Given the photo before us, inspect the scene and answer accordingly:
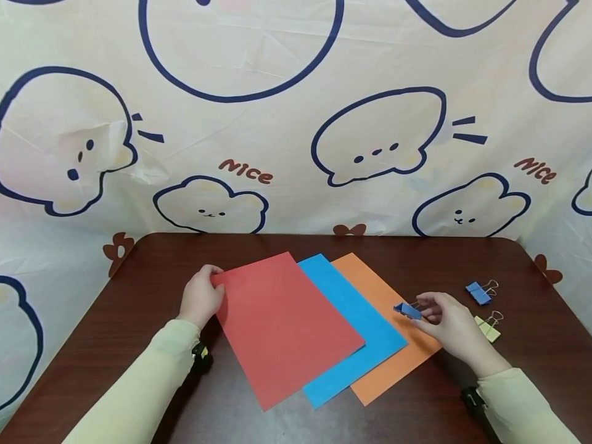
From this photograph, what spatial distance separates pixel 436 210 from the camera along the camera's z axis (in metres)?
0.685

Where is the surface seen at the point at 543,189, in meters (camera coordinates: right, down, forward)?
(0.553, -0.081, 0.621)

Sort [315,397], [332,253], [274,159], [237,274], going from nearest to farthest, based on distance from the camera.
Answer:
1. [315,397]
2. [274,159]
3. [237,274]
4. [332,253]

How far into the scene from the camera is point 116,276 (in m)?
0.679

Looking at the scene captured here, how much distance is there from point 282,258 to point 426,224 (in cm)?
37.0

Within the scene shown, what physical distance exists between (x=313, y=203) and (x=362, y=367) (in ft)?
1.284

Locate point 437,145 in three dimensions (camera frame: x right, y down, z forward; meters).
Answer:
(0.296, -0.177, 0.596)

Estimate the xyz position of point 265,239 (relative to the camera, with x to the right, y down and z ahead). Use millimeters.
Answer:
(-78, 52, 783)

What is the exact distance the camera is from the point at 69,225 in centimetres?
54.4

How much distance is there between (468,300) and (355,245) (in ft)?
0.941

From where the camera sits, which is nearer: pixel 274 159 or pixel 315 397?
pixel 315 397

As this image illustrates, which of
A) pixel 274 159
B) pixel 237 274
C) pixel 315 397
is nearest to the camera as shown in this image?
pixel 315 397

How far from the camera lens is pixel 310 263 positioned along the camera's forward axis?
0.690 meters

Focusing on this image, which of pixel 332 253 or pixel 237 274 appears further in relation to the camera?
pixel 332 253

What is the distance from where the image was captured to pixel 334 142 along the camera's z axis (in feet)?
1.815

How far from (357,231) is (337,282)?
19.3cm

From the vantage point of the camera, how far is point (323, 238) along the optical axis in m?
0.779

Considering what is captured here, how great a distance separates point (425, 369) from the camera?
493mm

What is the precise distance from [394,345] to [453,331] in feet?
0.403

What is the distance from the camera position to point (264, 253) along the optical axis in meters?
0.740

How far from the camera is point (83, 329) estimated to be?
0.565 m

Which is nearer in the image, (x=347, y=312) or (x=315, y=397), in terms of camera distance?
(x=315, y=397)

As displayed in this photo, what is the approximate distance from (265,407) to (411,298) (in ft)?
1.125
